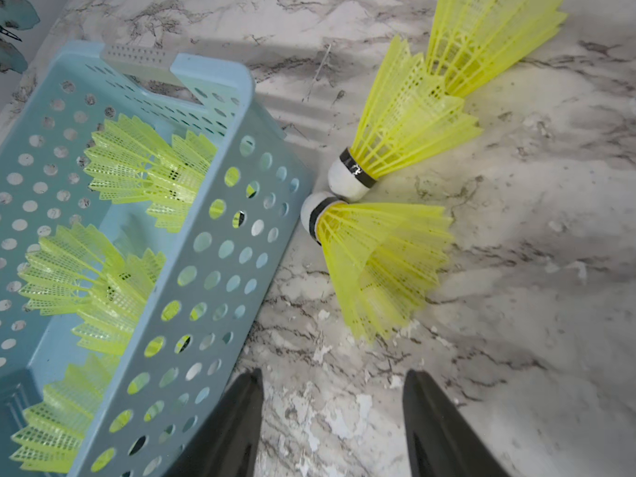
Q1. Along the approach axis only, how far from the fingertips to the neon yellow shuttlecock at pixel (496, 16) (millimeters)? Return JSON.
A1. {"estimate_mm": 103}

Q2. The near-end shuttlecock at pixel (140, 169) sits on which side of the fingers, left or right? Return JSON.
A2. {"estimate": "left"}

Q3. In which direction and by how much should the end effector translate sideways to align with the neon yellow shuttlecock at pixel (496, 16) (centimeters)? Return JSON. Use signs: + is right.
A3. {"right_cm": 7.7}

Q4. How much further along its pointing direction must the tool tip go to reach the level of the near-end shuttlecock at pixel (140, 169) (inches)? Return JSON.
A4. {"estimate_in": 5.7}

